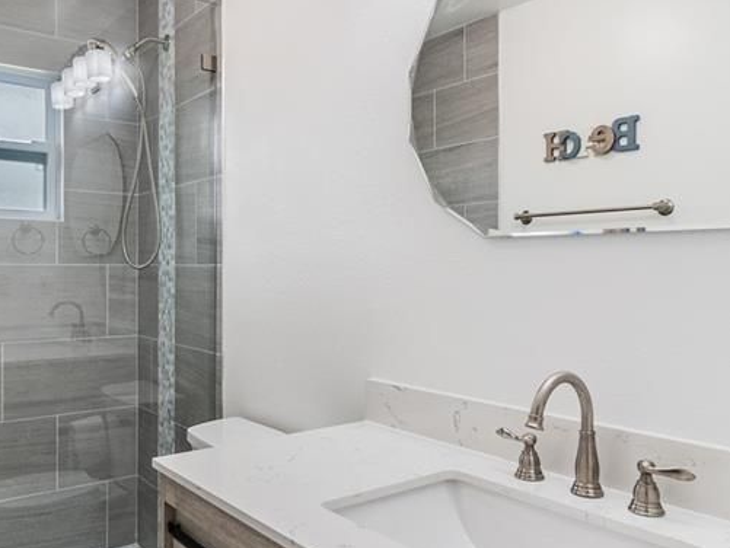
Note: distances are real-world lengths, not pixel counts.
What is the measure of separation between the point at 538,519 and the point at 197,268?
1.49 metres

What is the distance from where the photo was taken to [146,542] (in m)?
2.10

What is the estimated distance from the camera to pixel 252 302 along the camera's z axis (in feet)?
6.59

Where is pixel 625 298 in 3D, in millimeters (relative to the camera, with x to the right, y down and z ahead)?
(432, 41, 1123)

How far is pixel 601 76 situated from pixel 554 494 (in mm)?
715

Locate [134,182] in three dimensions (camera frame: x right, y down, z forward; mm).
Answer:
(-769, -301, 2103)

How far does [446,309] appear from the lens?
1400mm

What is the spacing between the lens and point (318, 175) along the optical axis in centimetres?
176

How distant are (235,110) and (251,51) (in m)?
0.19

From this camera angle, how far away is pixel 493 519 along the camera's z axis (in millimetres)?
1123

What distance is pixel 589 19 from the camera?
119 centimetres

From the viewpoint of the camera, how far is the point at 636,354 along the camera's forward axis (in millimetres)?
1106

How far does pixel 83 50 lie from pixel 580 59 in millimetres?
1501

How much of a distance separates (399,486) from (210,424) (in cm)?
101

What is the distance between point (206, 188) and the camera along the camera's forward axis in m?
2.20

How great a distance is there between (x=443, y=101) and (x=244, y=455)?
33.1 inches

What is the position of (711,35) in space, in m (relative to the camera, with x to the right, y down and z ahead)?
(0.53, -0.36, 1.04)

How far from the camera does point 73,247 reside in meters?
1.95

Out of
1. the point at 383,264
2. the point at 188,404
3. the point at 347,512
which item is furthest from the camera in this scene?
the point at 188,404

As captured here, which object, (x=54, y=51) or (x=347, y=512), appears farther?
(x=54, y=51)

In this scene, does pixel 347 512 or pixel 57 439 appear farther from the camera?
pixel 57 439

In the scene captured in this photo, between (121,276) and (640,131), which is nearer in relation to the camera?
(640,131)

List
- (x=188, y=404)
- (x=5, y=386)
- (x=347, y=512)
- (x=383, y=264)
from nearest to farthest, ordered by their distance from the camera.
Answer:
1. (x=347, y=512)
2. (x=383, y=264)
3. (x=5, y=386)
4. (x=188, y=404)
